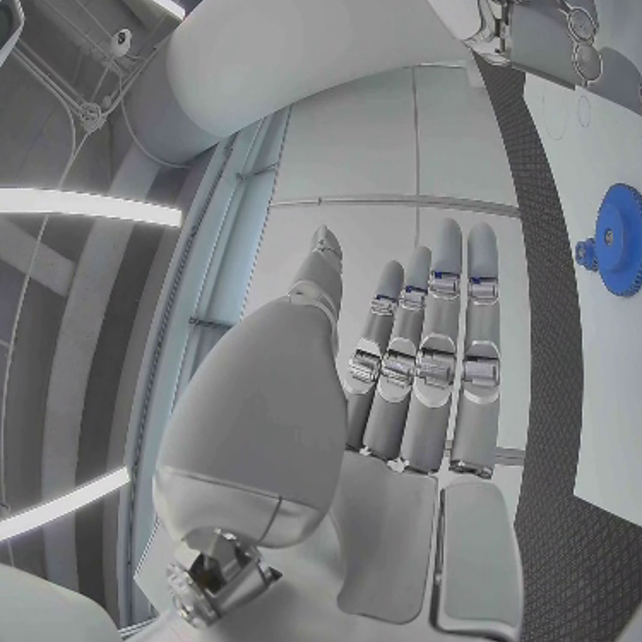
(1) Please report the distance between the lens and the point at (177, 370). Answer in a sentence.
Solution: I'd say 1.74 meters.
(2) The point at (235, 300) vs the point at (326, 148), which is nearer the lens? Answer in a sentence.
Solution: The point at (326, 148) is nearer.
(3) Which is the far one, the point at (139, 117) or the point at (454, 113)? Tell me briefly.
Solution: Looks like the point at (139, 117).
